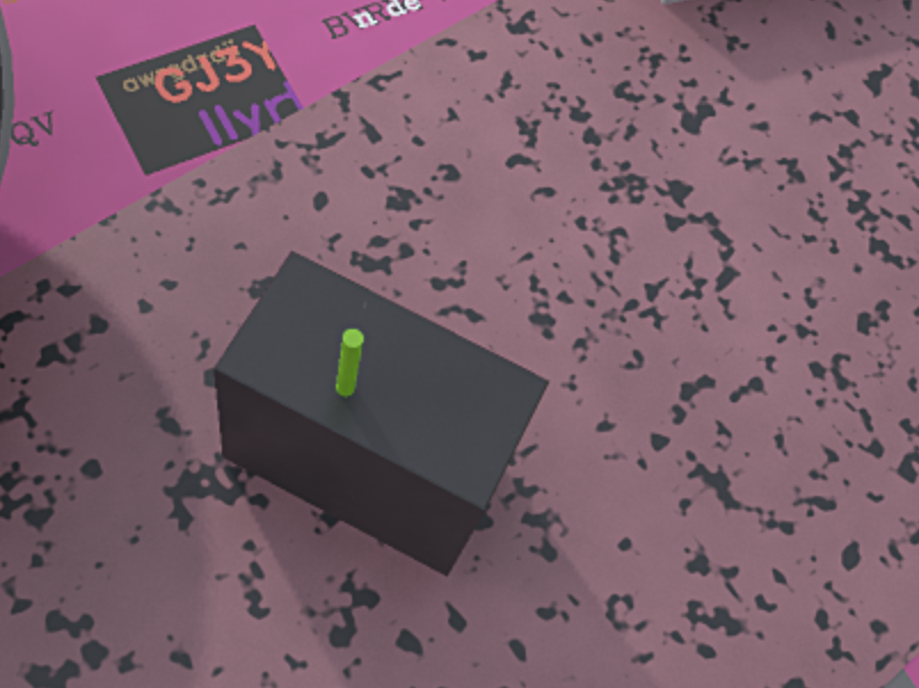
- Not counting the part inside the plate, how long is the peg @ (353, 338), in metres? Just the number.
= 0.03
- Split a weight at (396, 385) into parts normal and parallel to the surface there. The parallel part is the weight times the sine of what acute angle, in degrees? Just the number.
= 0
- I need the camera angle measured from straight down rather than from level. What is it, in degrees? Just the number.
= 27
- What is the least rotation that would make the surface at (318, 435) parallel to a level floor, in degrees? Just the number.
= 89
